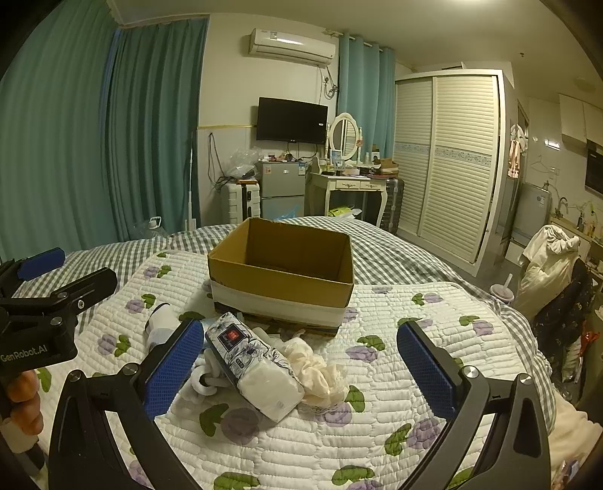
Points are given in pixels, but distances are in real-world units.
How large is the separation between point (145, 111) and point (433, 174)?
2958mm

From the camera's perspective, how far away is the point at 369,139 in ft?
7.918

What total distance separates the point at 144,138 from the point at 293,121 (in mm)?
1441

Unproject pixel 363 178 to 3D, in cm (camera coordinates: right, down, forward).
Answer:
(61.3, -72.5, 214.6)

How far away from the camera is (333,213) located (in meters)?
2.260

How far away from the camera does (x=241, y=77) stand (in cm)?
170.2

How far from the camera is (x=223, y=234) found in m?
0.627

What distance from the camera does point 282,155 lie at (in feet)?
7.027

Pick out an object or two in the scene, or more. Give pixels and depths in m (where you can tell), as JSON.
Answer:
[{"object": "cream scrunchie", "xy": [317, 371], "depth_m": 0.239}, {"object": "tissue pack", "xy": [256, 368], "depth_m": 0.181}, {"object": "quilted bed", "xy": [396, 377], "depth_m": 0.264}, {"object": "open cardboard box", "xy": [281, 271]}]

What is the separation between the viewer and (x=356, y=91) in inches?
83.24

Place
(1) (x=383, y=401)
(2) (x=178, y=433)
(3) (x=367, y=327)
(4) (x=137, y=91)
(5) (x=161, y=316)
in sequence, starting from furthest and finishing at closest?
(4) (x=137, y=91) → (3) (x=367, y=327) → (5) (x=161, y=316) → (1) (x=383, y=401) → (2) (x=178, y=433)

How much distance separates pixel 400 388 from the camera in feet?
0.814

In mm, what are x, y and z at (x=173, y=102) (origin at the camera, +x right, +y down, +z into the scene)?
(-1188, -1404, 1589)

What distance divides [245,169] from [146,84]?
1368 millimetres

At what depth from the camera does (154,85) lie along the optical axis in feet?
4.651

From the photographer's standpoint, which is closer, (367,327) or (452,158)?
(367,327)

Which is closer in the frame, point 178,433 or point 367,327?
point 178,433

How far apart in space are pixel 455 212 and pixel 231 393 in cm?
243.9
